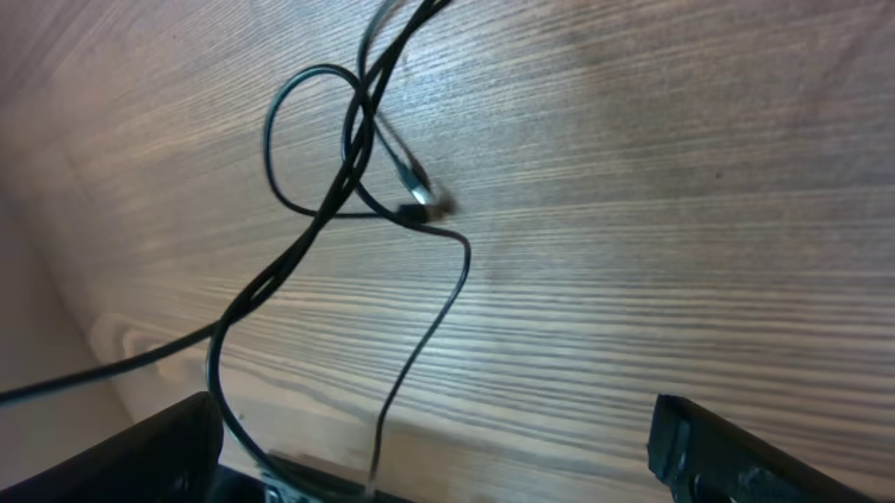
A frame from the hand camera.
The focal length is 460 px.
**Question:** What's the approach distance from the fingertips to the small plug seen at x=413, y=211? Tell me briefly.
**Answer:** Roughly 19.8 centimetres ahead of the tips.

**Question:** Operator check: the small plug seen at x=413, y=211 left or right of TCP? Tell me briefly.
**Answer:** Easy: left.

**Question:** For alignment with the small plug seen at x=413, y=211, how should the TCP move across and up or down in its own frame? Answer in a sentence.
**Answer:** It's 2.0 centimetres left and 2.5 centimetres down.

